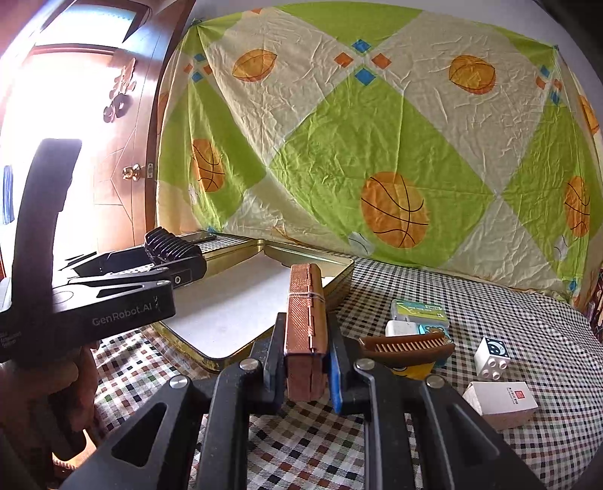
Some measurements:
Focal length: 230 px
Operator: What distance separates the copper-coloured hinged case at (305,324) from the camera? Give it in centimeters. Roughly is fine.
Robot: It's 10 centimeters away.
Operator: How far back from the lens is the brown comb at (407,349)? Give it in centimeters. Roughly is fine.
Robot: Around 17 centimeters.
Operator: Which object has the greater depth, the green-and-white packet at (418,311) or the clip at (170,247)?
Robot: The green-and-white packet sits farther back.
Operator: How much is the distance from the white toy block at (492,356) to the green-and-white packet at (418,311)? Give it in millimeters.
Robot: My estimate is 118 millimeters.
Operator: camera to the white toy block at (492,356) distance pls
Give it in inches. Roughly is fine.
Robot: The camera is 6 inches from the white toy block at (492,356).
